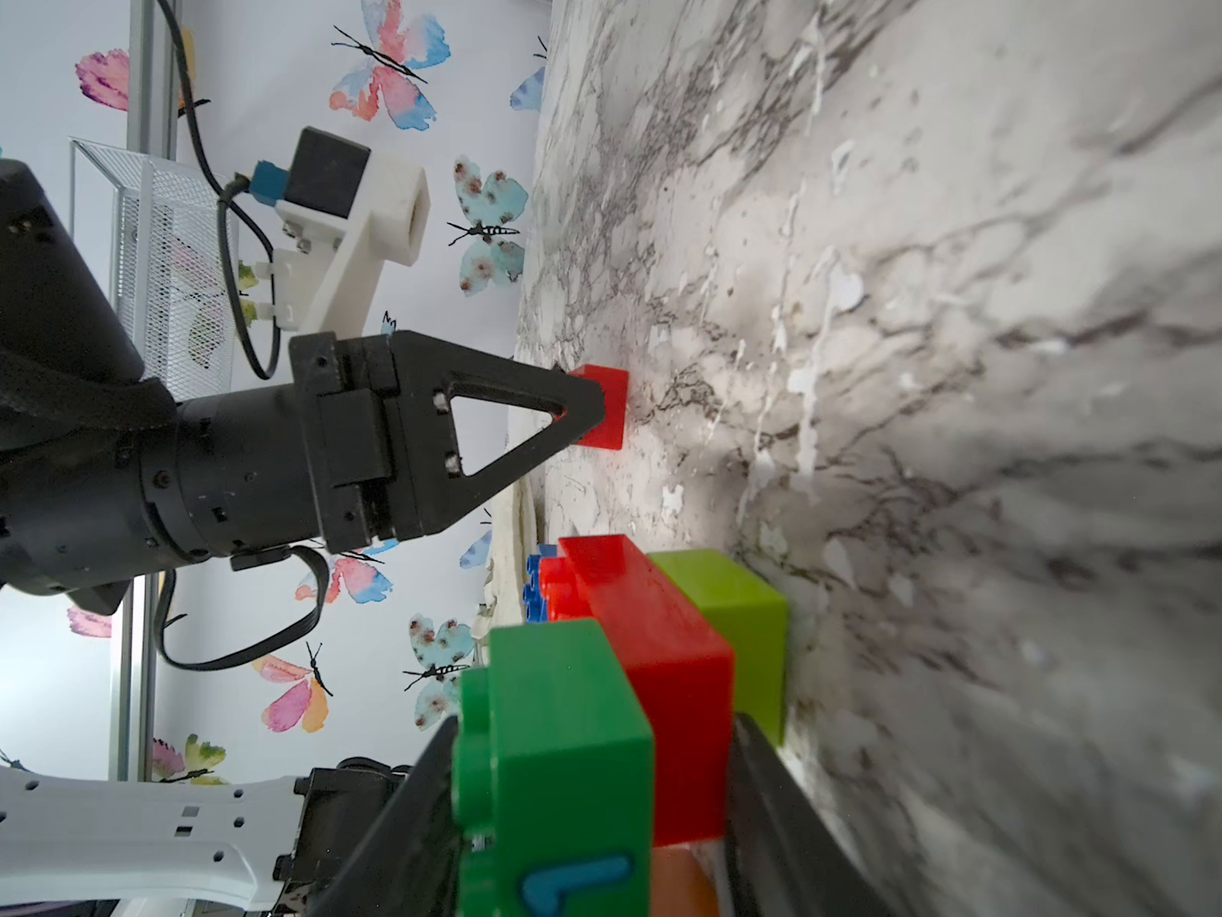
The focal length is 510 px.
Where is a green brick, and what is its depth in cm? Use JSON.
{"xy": [553, 746], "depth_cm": 6.0}
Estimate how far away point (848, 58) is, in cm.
10.4
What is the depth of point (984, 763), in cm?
6.7
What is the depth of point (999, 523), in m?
0.07
